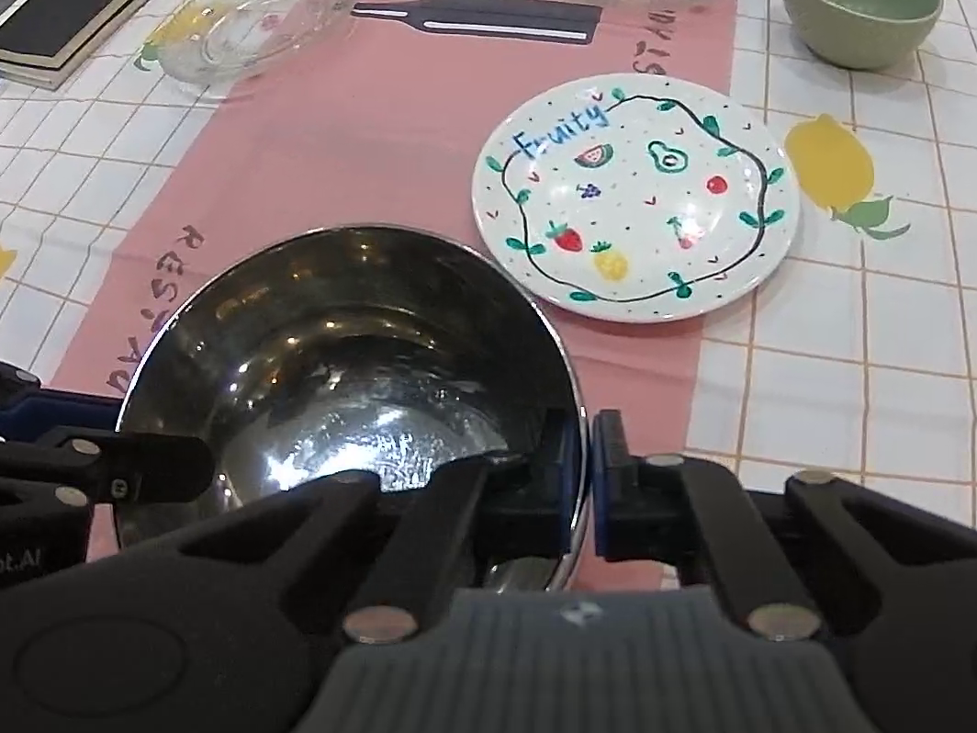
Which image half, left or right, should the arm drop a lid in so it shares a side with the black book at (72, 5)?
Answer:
left
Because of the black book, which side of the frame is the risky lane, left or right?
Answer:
left
